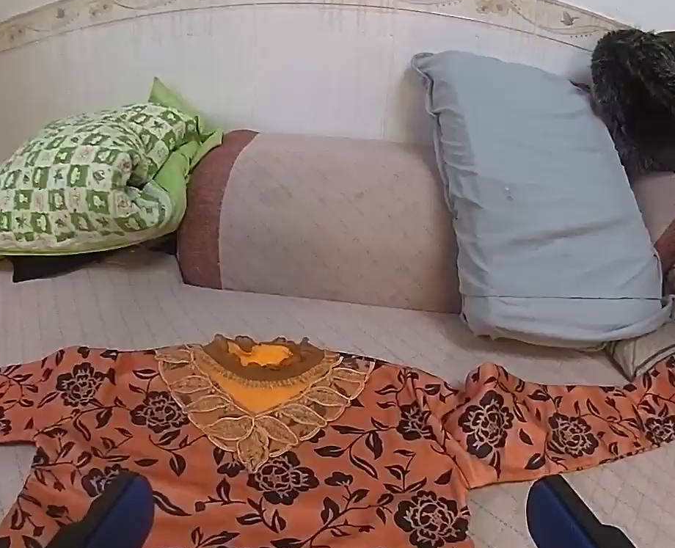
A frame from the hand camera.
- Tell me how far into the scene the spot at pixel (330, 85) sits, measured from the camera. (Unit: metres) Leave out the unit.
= 0.940
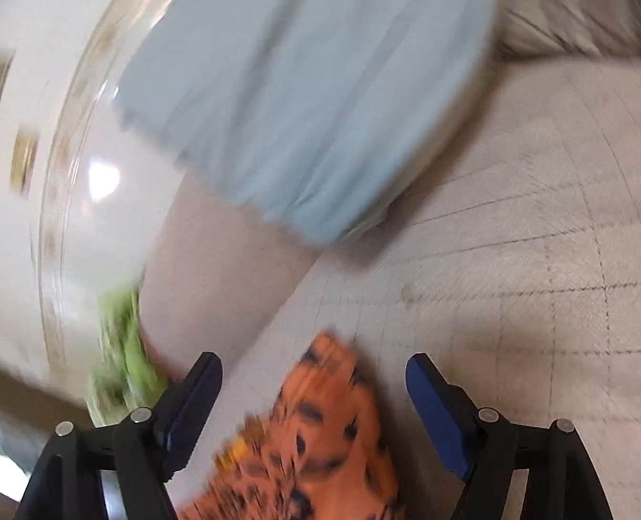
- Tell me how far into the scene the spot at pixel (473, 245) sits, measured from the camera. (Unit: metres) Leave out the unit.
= 0.163
